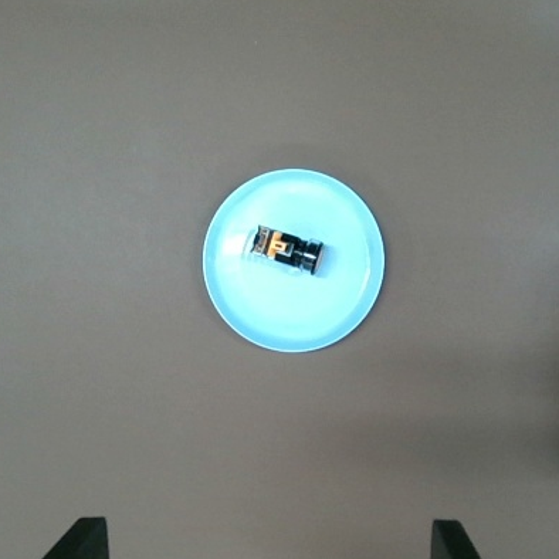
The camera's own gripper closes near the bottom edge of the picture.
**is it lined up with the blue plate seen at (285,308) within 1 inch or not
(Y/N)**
N

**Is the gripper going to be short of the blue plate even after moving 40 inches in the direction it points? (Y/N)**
N

